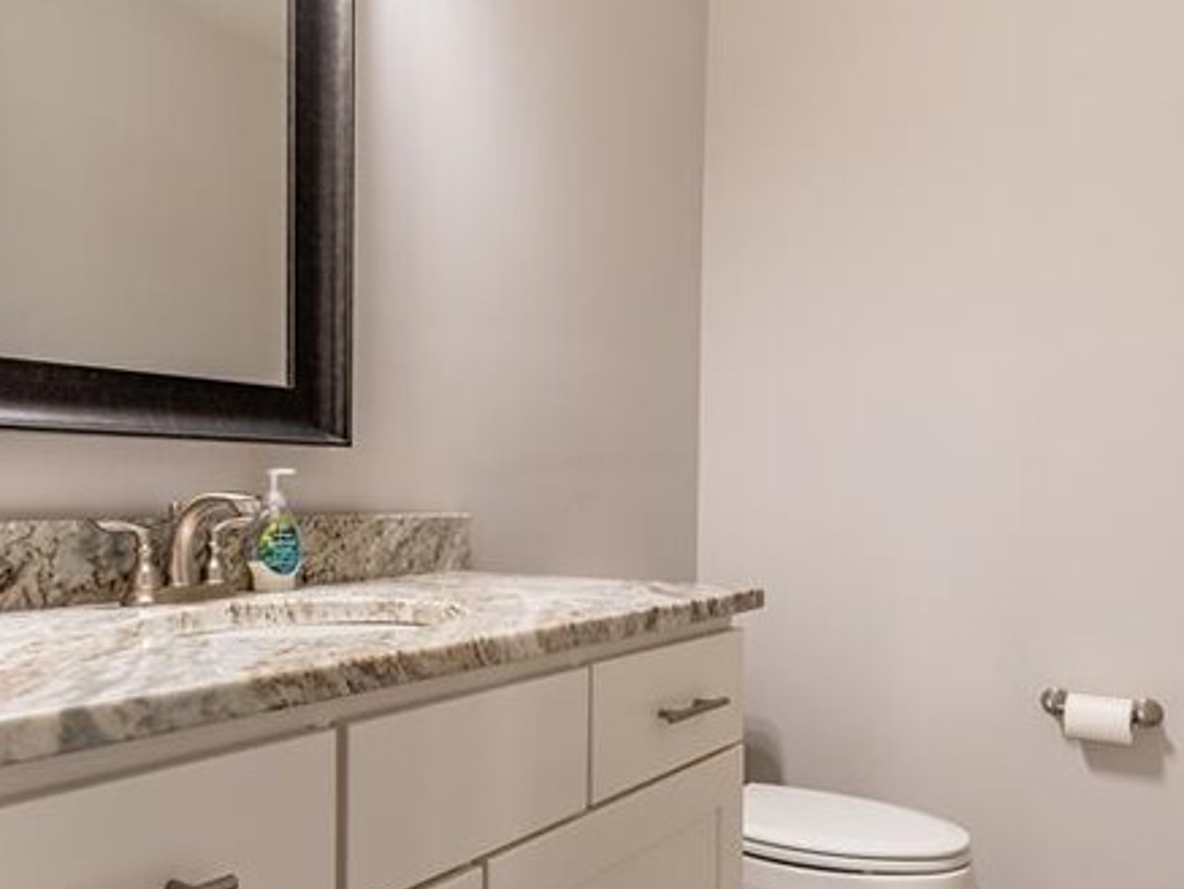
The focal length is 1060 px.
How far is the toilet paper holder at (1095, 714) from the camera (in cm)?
200.0
